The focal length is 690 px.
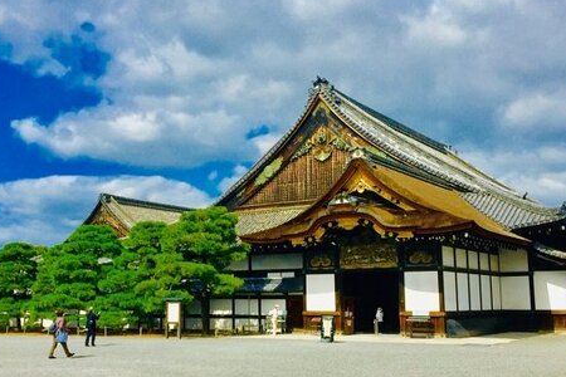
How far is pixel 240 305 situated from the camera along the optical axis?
113ft

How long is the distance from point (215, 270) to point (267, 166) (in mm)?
10380

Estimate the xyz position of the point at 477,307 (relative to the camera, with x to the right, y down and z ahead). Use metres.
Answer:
(8.52, 5.21, 30.45)

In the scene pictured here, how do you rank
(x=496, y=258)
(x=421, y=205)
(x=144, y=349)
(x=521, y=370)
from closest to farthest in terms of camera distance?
(x=521, y=370) < (x=144, y=349) < (x=421, y=205) < (x=496, y=258)

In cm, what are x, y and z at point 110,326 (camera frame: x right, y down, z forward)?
(-783, 623, 3141)

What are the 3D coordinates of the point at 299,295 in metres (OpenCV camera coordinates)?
(0.80, 5.05, 32.60)

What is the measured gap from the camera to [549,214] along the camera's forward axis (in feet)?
106

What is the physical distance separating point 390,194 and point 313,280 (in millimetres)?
5487

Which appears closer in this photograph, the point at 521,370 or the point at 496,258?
the point at 521,370

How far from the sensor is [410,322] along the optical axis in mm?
27976

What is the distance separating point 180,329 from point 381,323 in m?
10.0

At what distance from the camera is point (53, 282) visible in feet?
113

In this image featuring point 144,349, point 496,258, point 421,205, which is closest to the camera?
point 144,349

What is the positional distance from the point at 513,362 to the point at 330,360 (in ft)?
15.3

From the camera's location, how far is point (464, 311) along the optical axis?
29.1 m

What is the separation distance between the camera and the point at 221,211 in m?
31.7

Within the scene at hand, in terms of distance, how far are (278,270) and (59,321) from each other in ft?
48.2

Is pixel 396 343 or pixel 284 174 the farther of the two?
pixel 284 174

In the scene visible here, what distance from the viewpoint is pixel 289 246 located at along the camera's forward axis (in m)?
33.0

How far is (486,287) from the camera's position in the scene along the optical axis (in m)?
31.7

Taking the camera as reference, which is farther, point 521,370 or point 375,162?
point 375,162

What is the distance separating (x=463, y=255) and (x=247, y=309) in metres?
10.9

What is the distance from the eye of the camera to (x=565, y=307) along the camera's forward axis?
3175 centimetres
